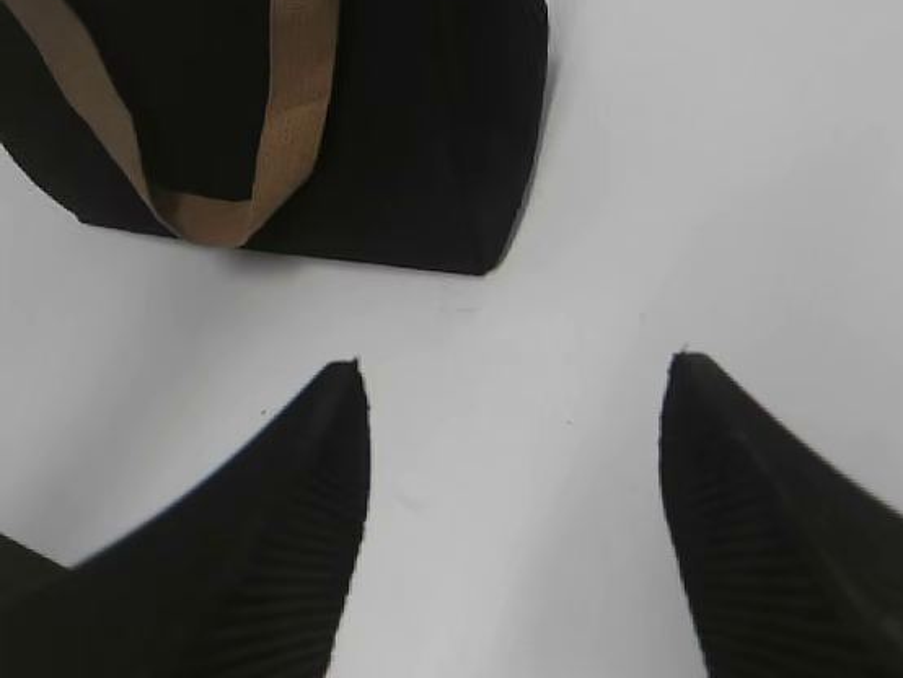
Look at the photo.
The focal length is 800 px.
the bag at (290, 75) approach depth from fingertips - 24cm
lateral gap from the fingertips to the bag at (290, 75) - Left by 9cm
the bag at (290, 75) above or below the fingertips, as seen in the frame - Above
